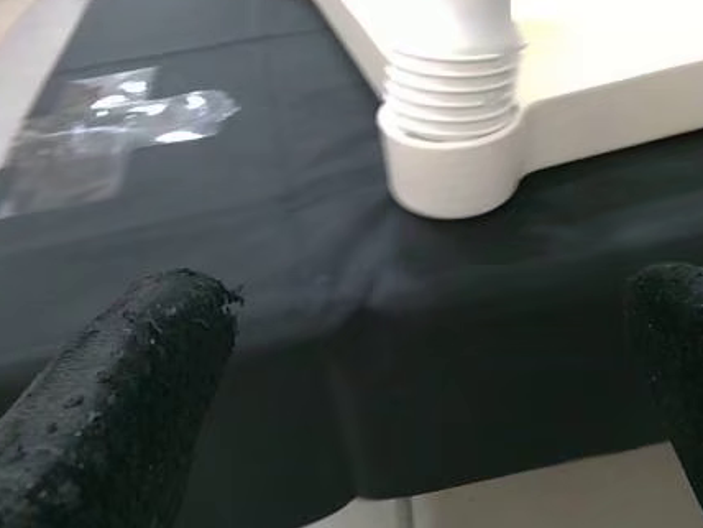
Next: the surface at (124, 4) or the surface at (350, 186), which is closer to the camera?
=> surface at (350, 186)
Give me the range from the camera to the surface at (347, 328). In cm, please. Number only.
=> 24.4
The surface at (700, 129) is it farther from camera than the surface at (685, 382)?
=> Yep.
From where this photo was taken, how far away is the surface at (578, 268) in cm? Number only.
=> 24.3
How far apart are the surface at (587, 216) and the surface at (350, 186) in real space, point to point in cm? Number only.
=> 10.4
i need the depth for the surface at (587, 216)
In cm, please. Number only.
=> 26.1
From the surface at (685, 382), how far is the surface at (700, 129) in cm? Number only.
=> 25.4
What is the direct line distance between the surface at (347, 328) and the surface at (124, 4) in cm? Number only.
=> 42.7
